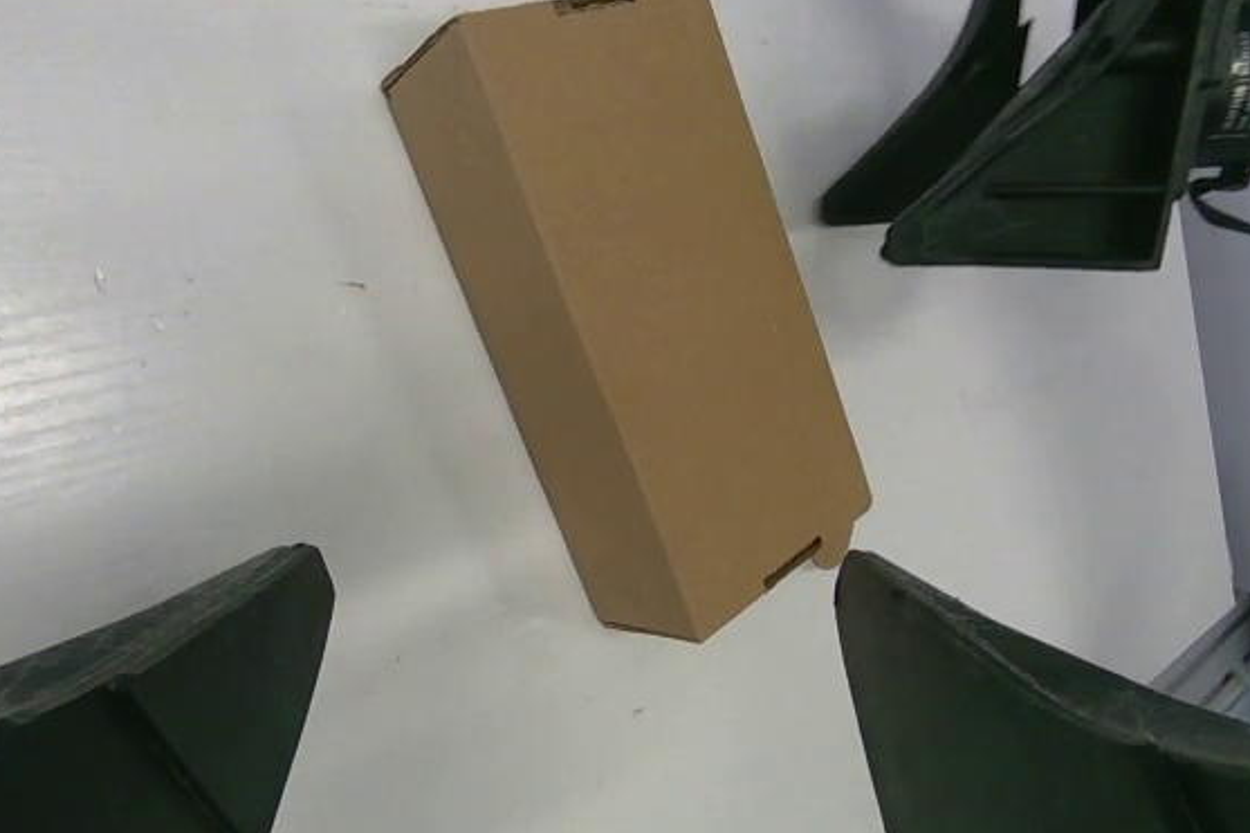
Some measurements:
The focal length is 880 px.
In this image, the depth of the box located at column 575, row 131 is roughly 239mm.
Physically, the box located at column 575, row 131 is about 181mm in length.
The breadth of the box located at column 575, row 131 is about 103mm.
